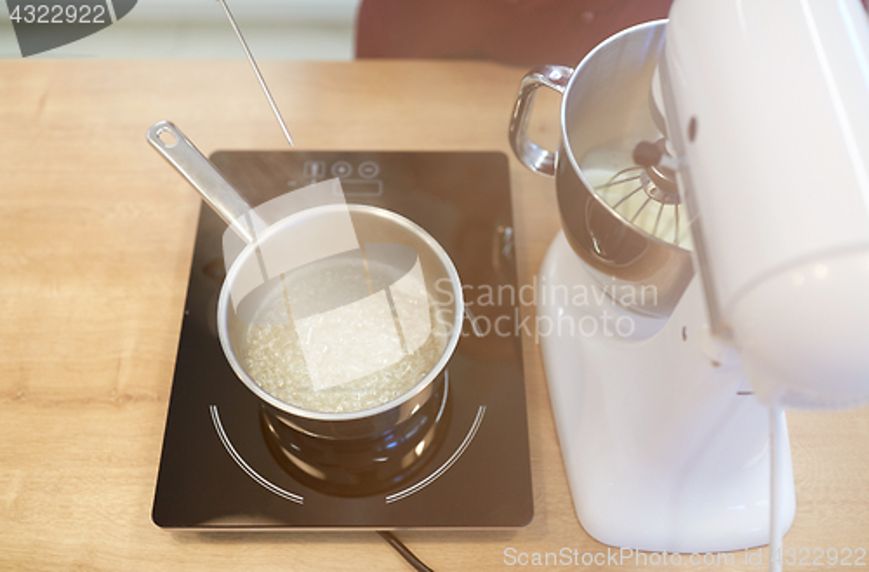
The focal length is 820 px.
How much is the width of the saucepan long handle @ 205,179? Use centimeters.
2.4 cm
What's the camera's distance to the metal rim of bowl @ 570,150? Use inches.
22.3 in
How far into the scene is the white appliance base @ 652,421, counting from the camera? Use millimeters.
605 mm
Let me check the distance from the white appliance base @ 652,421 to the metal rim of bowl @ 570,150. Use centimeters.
20.8 cm
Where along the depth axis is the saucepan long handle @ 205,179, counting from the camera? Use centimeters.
66.4 cm
